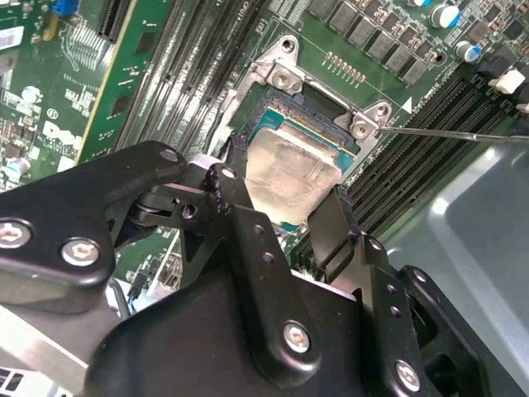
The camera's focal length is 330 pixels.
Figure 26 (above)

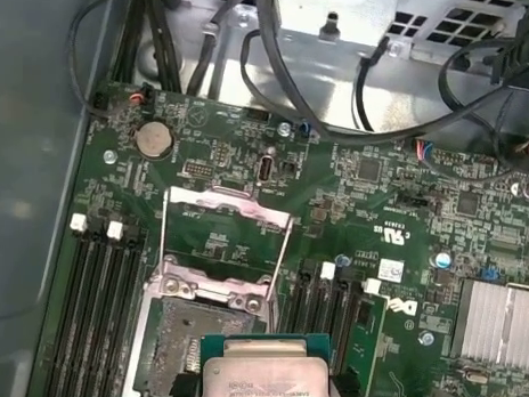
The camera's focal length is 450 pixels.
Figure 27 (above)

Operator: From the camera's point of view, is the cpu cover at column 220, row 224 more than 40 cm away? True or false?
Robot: False.
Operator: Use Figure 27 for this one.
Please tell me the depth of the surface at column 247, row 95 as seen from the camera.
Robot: Approximately 27.7 cm.
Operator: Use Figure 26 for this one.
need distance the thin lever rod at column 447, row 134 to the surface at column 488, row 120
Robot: Approximately 5.7 cm.
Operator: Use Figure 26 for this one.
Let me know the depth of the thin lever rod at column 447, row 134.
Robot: Approximately 12.5 cm.
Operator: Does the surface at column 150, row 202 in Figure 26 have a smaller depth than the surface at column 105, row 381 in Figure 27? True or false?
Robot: True.
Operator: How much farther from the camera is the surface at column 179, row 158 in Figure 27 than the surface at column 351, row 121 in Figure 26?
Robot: 9.6 cm.
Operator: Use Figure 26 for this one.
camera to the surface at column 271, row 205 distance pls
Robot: Approximately 15.4 cm.
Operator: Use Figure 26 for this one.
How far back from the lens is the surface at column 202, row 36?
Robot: Approximately 14.1 cm.
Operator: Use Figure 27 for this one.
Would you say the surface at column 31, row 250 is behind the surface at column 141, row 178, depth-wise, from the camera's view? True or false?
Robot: False.
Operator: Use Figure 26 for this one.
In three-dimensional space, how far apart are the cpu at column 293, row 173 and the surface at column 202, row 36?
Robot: Approximately 7.1 cm.
